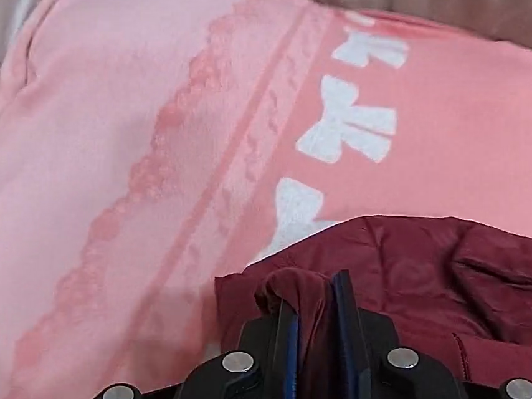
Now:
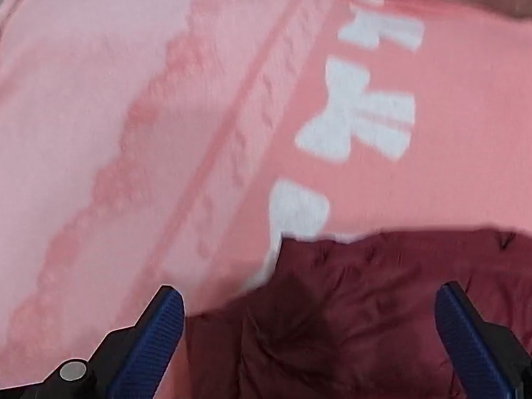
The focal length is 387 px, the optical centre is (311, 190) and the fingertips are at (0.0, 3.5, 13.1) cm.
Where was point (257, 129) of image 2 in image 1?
[265, 135]
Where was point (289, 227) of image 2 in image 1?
[291, 214]
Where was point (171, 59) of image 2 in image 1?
[193, 73]
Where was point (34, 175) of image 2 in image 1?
[74, 167]
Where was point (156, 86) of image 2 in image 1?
[181, 95]
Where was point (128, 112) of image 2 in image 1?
[157, 117]
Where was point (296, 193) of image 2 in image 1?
[297, 188]
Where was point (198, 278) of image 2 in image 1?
[219, 252]
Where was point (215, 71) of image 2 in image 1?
[230, 84]
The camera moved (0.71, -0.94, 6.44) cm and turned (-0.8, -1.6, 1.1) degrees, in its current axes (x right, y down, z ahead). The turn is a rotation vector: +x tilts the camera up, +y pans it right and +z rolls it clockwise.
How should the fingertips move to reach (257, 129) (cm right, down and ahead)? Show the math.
Same point in image 1: (265, 135)
Lens distortion: small
Corrected for the turn = (265, 135) rotated by (0.8, 1.6, -1.1) degrees = (275, 130)
Parallax in x = 275 − 257 = 18 px
Pixels from centre = 275 − 311 = -36 px
Depth = (focal length × move right − pixels from centre × move ahead) ÷ parallax = (387 × 0.71 − (-36) × 6.44) ÷ 18 = (274.77 − (-231.84)) ÷ 18 = 506.61 ÷ 18 = 28.1 cm
Right of the camera = (x − centre x) × depth ÷ focal length = (257 − 311) × 28.1 ÷ 387 = -3.9 cm
Down from the camera = (y − centre y) × depth ÷ focal length = (129 − 190) × 28.1 ÷ 387 = -4.4 cm
From the fingertips = (right, down, depth) − fingertips = (-3.9, -4.4, 28.1) − (0.0, 3.5, 13.1) = (-3.9, -7.9, 15.0) cm
Between the fingers? no
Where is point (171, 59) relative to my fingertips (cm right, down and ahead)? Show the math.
Same point in image 1: (193, 73)
Lens distortion: too large to triangulate
Depth by eye ≈ 28.5 cm
Right of the camera ≈ -11.3 cm
Down from the camera ≈ -10.6 cm
From the fingertips = (right, down, depth) − fingertips = (-11.3, -10.6, 28.5) − (0.0, 3.5, 13.1) = (-11.3, -14.1, 15.4) cm
Between the fingers? no
